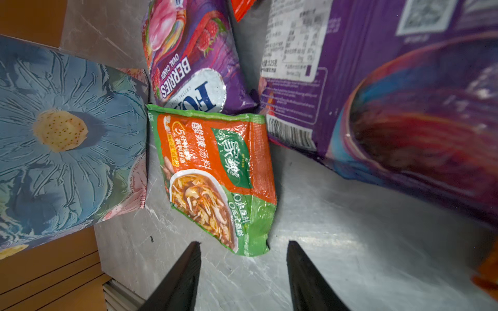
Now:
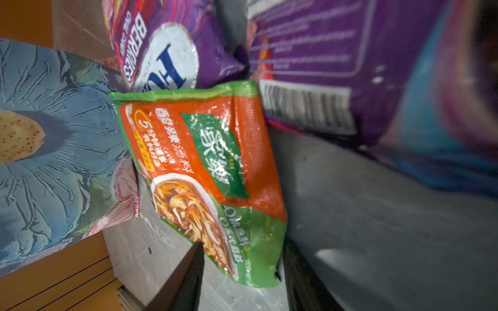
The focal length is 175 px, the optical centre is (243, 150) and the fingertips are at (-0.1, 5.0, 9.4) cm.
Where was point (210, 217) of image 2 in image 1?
[220, 202]
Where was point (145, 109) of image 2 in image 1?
[182, 121]
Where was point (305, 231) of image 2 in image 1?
[288, 210]
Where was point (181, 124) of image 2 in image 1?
[211, 135]
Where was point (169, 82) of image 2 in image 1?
[202, 105]
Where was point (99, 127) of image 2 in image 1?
[126, 127]
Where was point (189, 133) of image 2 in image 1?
[215, 141]
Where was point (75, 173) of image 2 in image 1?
[105, 164]
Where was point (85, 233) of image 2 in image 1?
[101, 217]
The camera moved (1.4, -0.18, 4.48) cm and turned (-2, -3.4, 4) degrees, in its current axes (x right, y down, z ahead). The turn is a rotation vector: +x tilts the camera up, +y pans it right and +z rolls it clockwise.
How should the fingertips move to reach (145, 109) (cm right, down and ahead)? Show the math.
In image 1: (182, 121)
Lens distortion: small
Corrected for the turn = (182, 121) rotated by (2, 3.4, -4) degrees = (191, 119)
Shift in x = 191 - 145 = 46 px
Pixels from centre = 191 - 243 = -52 px
Depth = (focal length * move right - pixels from centre * move ahead) / shift = (175 * 1.4 - (-52) * 4.48) / 46 = (245 - (-232.96)) / 46 = 477.96 / 46 = 10.4 cm
Right of the camera = (x - centre x) * depth / focal length = (145 - 243) * 10.4 / 175 = -5.8 cm
Down from the camera = (y - centre y) * depth / focal length = (109 - 150) * 10.4 / 175 = -2.4 cm
Offset = (right, down, depth) - fingertips = (-5.8, -2.4, 10.4) - (-0.1, 5.0, 9.4) = (-5.7, -7.4, 1.0) cm
Would the fingertips close on that exact spot? no
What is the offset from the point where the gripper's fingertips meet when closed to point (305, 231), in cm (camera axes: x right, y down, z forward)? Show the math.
In image 1: (288, 210)
Lens distortion: small
Corrected for the turn = (288, 210) rotated by (2, 3.4, -4) degrees = (303, 201)
Shift in y = 201 - 231 = -30 px
Pixels from centre = 201 - 150 = 51 px
Depth = (focal length * move down - pixels from centre * move ahead) / shift = (175 * (-0.18) - 51 * 4.48) / (-30) = (-31.5 - 228.48) / (-30) = -259.98 / (-30) = 8.7 cm
Right of the camera ~ 3.1 cm
Down from the camera ~ 3.8 cm
Offset = (right, down, depth) - fingertips = (3.1, 3.8, 8.7) - (-0.1, 5.0, 9.4) = (3.2, -1.2, -0.7) cm
Would the fingertips close on that exact spot? maybe
